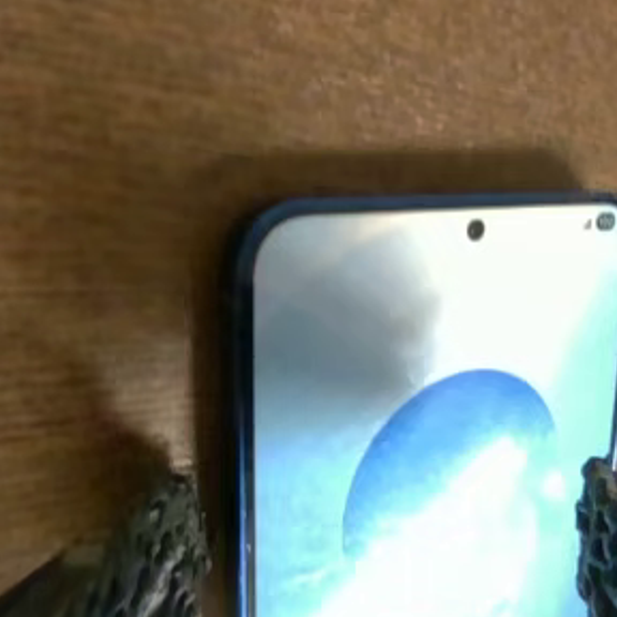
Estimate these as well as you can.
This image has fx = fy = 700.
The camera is 3.6 inches above the table.
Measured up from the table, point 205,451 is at 0.0 inches.
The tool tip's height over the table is 0.7 inches.
